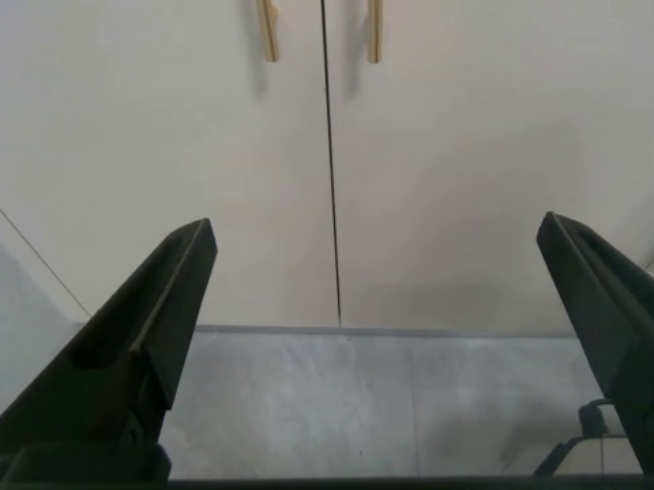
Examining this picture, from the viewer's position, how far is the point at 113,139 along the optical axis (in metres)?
0.418

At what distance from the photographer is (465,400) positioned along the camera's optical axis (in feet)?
2.313

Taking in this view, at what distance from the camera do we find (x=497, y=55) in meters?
0.341

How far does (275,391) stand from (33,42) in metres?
0.563

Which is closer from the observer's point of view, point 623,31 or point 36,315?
point 623,31

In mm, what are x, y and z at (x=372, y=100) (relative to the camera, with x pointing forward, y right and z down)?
(375, 38, -122)

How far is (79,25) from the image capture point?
1.113 feet

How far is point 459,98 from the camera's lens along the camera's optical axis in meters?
0.370

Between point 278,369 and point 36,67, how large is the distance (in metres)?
0.544

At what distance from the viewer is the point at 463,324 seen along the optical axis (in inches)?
25.76

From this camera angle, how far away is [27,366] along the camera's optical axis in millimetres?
625

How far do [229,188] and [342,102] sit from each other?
0.151m

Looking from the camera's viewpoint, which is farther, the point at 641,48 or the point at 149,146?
the point at 149,146

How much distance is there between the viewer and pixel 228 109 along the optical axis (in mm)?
388

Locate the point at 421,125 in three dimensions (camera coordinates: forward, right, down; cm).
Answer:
(39.3, 8.4, -10.5)

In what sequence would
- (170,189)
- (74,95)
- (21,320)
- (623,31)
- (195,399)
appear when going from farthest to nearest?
(195,399) > (21,320) > (170,189) > (74,95) > (623,31)

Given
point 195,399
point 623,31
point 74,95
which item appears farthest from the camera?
point 195,399

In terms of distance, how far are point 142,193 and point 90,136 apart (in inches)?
2.95

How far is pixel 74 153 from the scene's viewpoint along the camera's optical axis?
0.433m

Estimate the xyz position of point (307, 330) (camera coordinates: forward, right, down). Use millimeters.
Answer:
(788, -34, 149)

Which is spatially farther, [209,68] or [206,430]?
[206,430]

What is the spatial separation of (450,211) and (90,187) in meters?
0.373

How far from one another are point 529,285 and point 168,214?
451mm
